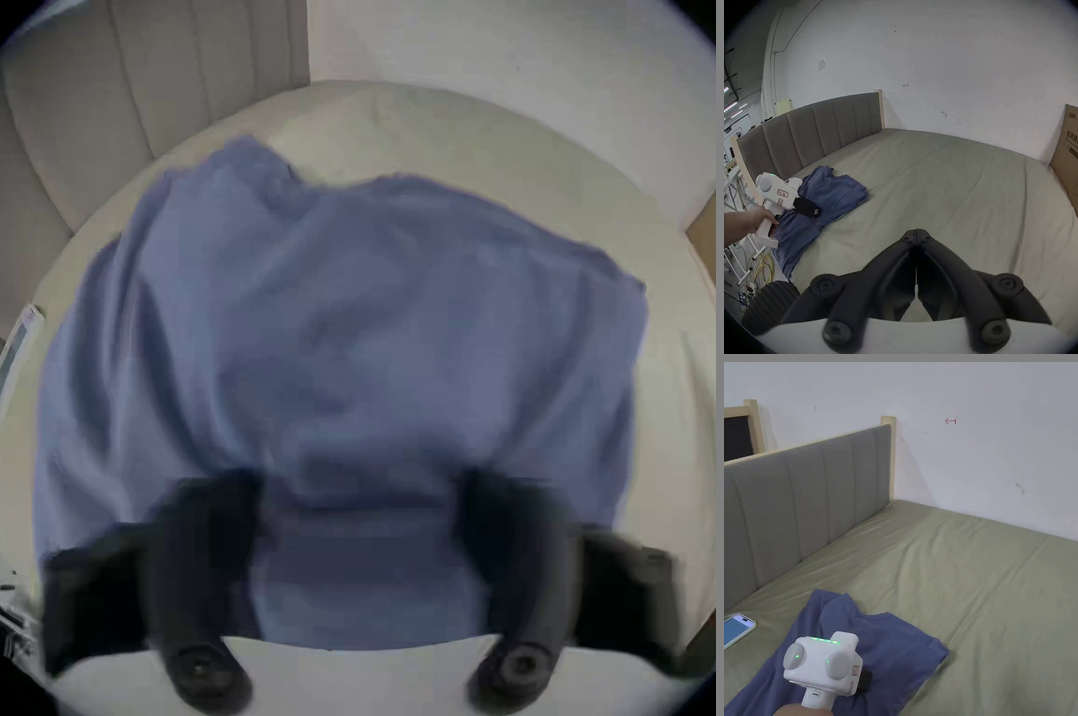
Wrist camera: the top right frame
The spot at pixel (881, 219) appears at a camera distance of 35.9 cm.
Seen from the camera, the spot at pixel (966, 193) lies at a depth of 41.2 cm.
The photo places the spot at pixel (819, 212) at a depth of 38.0 cm.
